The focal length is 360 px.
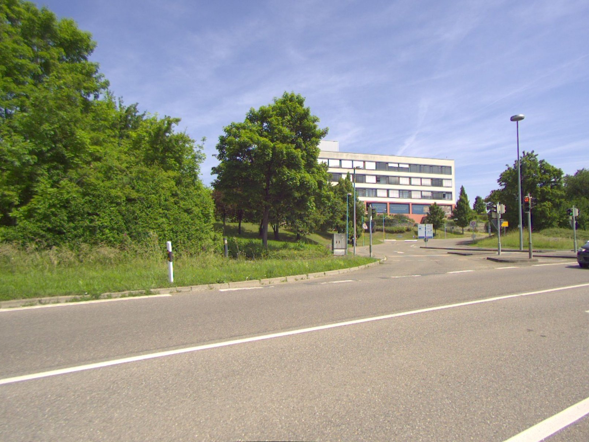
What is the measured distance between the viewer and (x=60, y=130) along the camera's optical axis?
1544 centimetres

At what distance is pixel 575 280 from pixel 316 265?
7.30 meters

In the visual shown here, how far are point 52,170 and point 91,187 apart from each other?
219 cm

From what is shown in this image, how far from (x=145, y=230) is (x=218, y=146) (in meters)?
9.18

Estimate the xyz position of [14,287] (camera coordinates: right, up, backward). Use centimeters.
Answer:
(-559, -126, -696)

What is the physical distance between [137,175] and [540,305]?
14.5 meters

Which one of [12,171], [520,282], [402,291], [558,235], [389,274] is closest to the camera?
[402,291]

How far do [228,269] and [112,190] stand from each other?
738cm

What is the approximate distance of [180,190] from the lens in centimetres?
1639

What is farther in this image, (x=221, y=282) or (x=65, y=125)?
(x=65, y=125)

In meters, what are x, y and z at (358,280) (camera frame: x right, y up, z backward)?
(1.74, -1.58, -10.09)

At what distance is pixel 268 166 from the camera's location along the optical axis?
21.6m

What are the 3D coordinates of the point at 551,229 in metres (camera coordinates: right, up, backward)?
(36.13, -1.11, -52.94)

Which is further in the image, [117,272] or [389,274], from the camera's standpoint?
[389,274]

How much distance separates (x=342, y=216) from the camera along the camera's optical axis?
210 feet

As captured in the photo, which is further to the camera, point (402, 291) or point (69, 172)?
point (69, 172)

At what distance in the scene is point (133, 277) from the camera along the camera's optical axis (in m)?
8.60

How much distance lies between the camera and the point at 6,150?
41.5 ft

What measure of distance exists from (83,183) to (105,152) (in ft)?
5.20

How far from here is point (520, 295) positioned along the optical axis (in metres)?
8.06

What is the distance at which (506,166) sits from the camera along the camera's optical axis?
59.8 meters

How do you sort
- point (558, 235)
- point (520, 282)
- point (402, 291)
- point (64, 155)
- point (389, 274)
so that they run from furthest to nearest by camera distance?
point (558, 235) > point (64, 155) > point (389, 274) > point (520, 282) > point (402, 291)

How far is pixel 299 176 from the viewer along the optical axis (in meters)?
19.9
